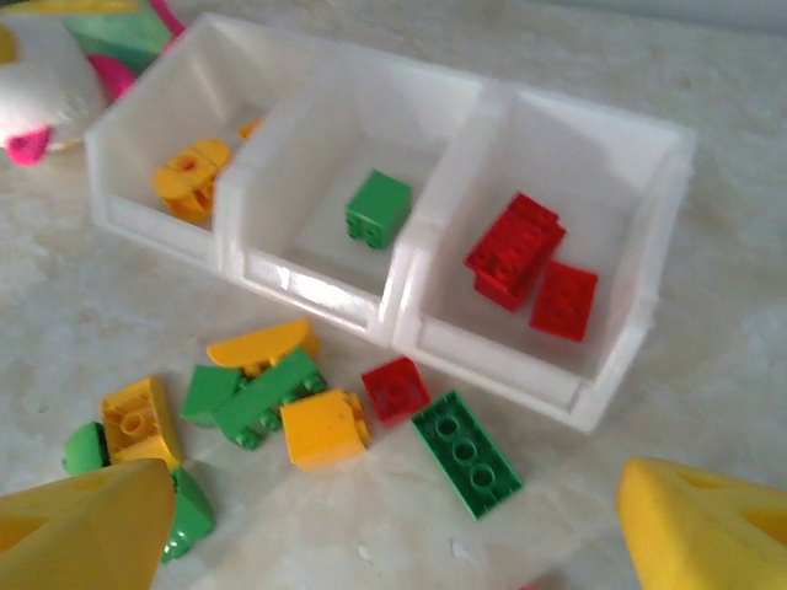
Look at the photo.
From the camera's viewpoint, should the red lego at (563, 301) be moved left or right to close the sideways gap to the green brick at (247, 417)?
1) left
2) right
1
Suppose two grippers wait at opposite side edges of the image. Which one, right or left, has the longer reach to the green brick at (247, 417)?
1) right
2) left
1
